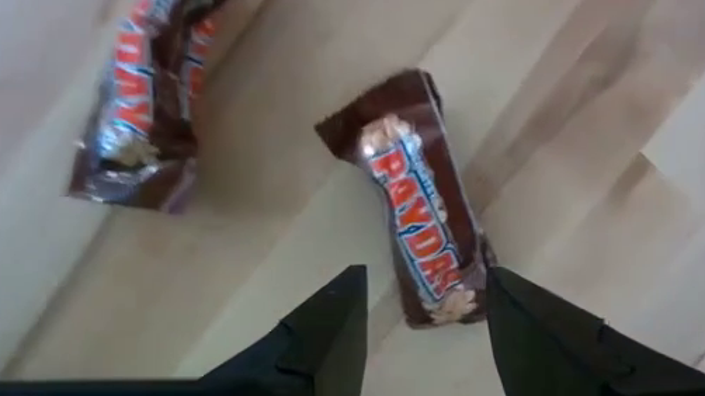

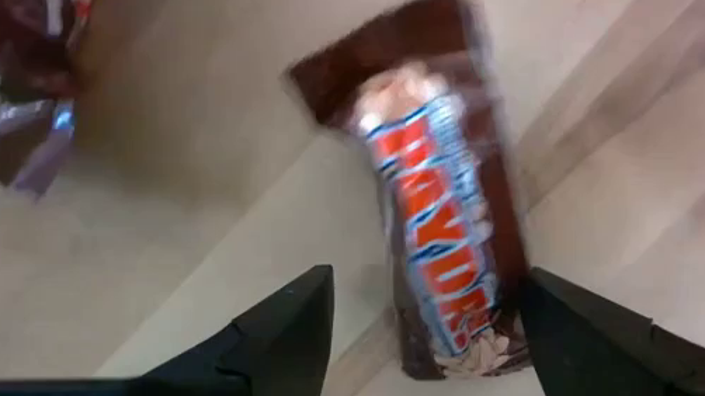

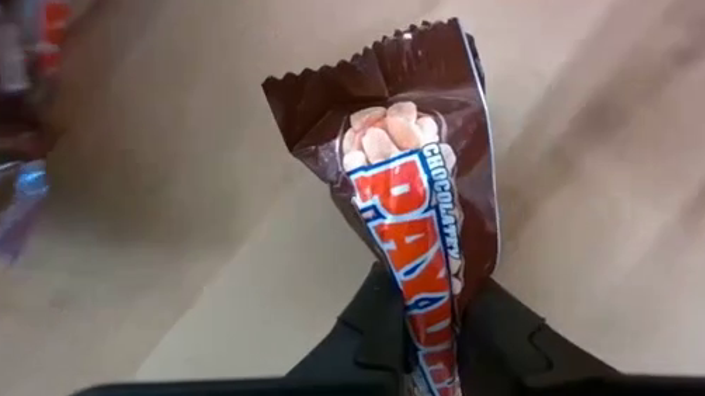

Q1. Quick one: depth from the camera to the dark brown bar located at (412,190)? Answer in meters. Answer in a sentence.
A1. The camera sees the dark brown bar located at (412,190) at a depth of 0.082 m.

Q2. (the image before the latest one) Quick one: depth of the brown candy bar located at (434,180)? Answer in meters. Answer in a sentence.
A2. The camera is separated from the brown candy bar located at (434,180) by 0.086 m.

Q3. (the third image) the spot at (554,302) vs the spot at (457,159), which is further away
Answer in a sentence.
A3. Ranking the spot at (554,302) and the spot at (457,159) by depth, the farther comes out as the spot at (554,302).

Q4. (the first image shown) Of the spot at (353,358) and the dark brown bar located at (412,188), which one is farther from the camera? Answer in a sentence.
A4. Of the dark brown bar located at (412,188) and the spot at (353,358), the more distant from the viewpoint is the dark brown bar located at (412,188).

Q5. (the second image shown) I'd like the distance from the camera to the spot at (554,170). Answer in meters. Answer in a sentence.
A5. The spot at (554,170) appears at a camera distance of 0.116 m.

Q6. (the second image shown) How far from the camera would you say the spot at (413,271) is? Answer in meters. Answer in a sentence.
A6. The spot at (413,271) lies at roughly 0.093 m from the camera.

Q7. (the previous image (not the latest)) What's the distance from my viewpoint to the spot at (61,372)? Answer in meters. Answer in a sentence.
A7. The spot at (61,372) is at a depth of 0.118 m.

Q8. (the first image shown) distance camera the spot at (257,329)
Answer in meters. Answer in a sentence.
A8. The spot at (257,329) appears at a camera distance of 0.175 m.

